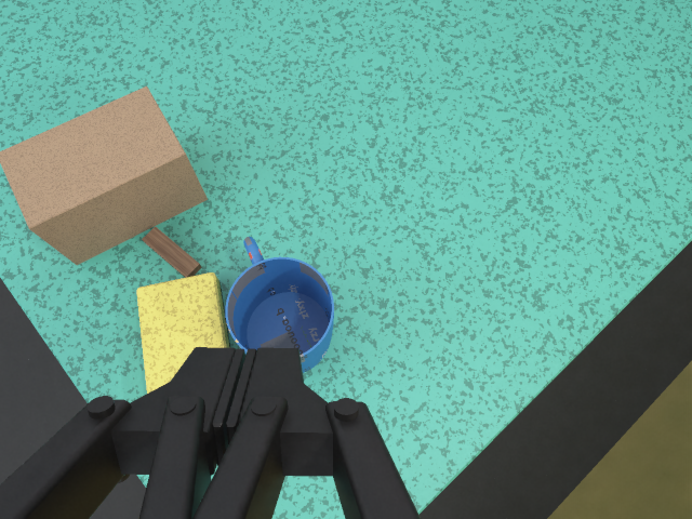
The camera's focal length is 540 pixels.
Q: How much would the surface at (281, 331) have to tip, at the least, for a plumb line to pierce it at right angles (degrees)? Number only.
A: 0
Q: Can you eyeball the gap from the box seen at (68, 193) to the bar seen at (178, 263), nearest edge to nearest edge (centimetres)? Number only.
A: 0.6
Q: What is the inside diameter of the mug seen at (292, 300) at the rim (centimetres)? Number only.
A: 8.1
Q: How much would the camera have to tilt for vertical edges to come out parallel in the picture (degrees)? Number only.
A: 70
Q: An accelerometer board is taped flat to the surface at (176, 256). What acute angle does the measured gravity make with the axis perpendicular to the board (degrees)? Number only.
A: 0
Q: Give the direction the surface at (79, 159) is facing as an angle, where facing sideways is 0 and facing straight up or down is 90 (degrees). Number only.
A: 90
